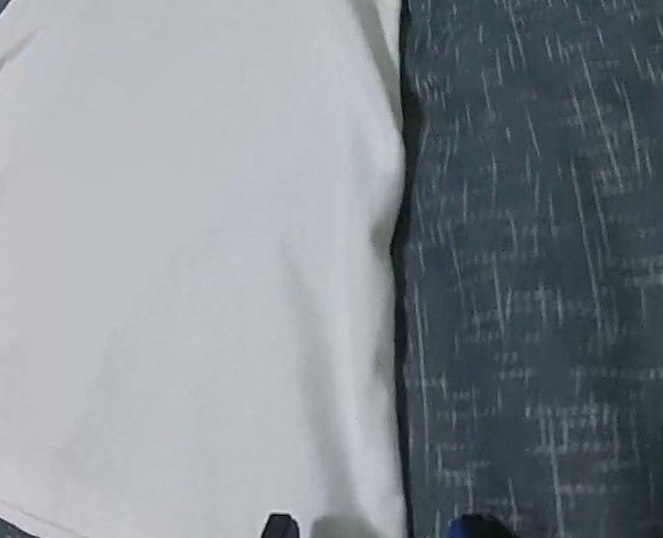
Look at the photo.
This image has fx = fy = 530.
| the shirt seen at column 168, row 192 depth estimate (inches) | 9.0 |
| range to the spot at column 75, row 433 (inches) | 8.4 |
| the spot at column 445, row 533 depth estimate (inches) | 4.9 |
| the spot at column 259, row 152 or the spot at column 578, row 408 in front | spot at column 578, row 408 |
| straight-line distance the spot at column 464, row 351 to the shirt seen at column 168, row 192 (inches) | 5.9 |
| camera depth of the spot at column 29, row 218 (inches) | 12.0 |
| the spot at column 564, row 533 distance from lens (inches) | 4.3 |
